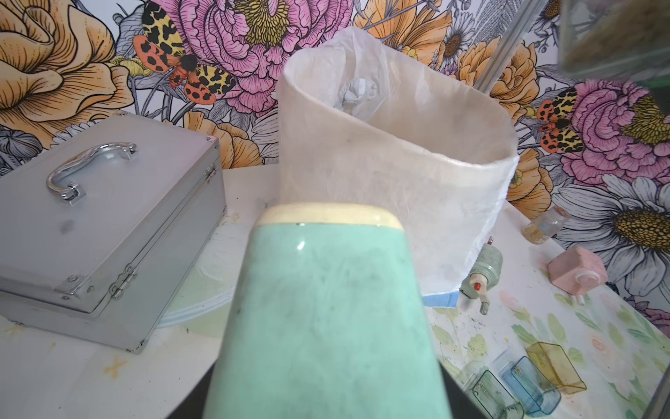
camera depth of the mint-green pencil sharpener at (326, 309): 0.058 m
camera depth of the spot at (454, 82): 0.349 m
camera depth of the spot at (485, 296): 0.419 m
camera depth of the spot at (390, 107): 0.383 m
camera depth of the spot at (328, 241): 0.070 m
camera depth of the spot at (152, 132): 0.348 m
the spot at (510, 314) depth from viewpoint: 0.459 m
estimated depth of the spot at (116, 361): 0.294 m
